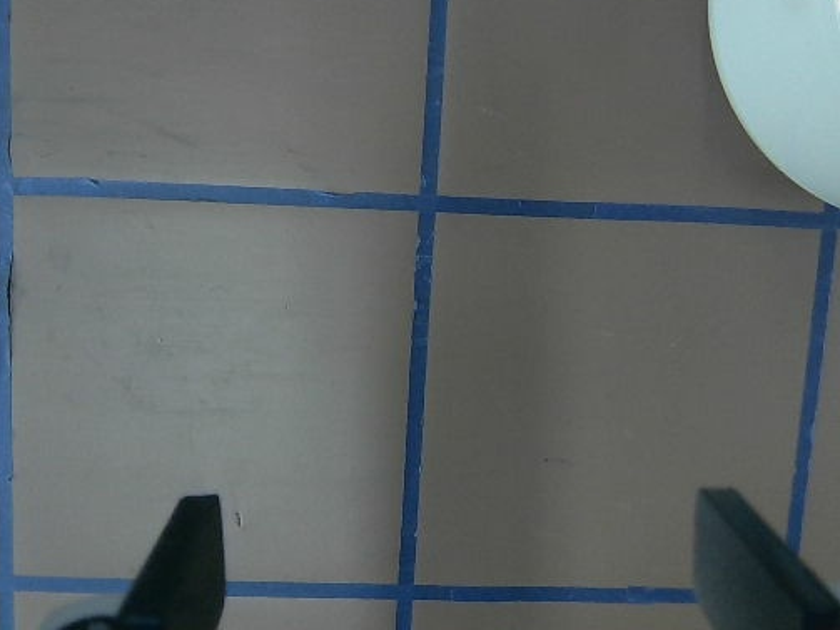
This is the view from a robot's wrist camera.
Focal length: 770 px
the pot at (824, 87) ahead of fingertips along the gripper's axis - 18.2 cm
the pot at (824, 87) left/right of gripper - right
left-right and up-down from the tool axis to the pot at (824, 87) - right: 17.4 cm, up: 10.1 cm
